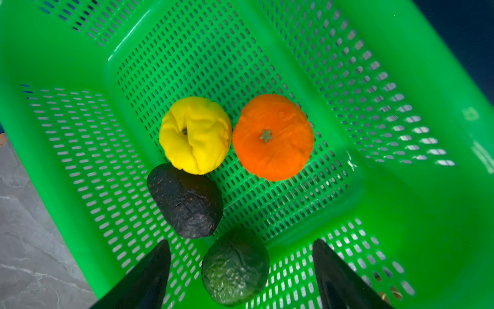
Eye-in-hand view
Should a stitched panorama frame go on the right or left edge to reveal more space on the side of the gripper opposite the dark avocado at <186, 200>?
right
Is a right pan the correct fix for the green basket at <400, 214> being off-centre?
yes
